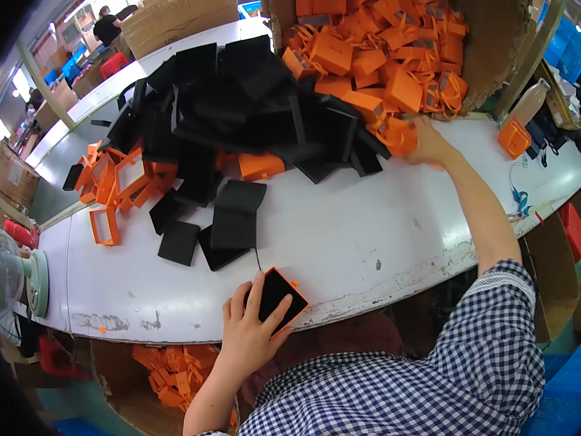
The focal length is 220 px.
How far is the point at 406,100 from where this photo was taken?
43.3 centimetres

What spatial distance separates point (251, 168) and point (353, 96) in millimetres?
261

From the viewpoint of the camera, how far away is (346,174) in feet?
1.47

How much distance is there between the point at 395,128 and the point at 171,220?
535mm

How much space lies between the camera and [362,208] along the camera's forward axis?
42.1cm

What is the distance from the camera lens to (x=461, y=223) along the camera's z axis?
388mm

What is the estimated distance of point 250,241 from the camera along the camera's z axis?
410 millimetres

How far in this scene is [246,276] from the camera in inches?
15.57

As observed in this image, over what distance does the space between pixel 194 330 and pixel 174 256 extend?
15.1 centimetres

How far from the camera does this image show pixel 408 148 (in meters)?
0.44

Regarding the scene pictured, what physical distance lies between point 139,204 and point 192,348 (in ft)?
1.79

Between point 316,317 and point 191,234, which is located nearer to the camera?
point 316,317

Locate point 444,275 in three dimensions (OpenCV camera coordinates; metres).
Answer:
(0.301, 0.118, 0.354)

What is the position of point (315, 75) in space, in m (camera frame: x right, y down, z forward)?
(0.051, -0.337, 0.452)

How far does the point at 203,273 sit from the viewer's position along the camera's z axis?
1.310 feet

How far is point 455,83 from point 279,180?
524mm

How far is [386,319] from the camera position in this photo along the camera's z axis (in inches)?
17.81

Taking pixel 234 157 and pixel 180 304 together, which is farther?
pixel 234 157

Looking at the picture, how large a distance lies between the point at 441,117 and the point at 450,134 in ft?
0.19

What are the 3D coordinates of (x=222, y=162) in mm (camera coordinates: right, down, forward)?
(-144, -113, 441)
